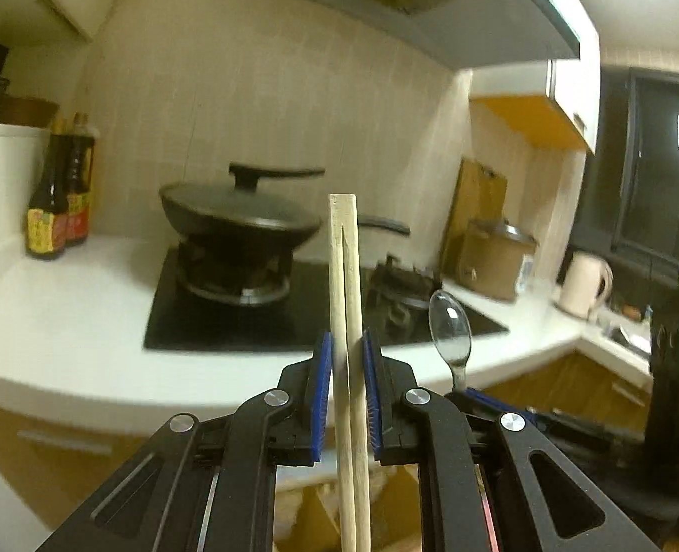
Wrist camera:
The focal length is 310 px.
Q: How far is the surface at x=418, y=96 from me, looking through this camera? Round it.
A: 88 cm.
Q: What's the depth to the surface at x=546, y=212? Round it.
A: 117 cm.
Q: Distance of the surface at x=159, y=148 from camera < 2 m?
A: Yes.
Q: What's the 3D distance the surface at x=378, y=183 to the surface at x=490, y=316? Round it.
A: 53 cm.
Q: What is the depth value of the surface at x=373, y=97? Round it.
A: 82 cm.
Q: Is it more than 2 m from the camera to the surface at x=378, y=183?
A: No.
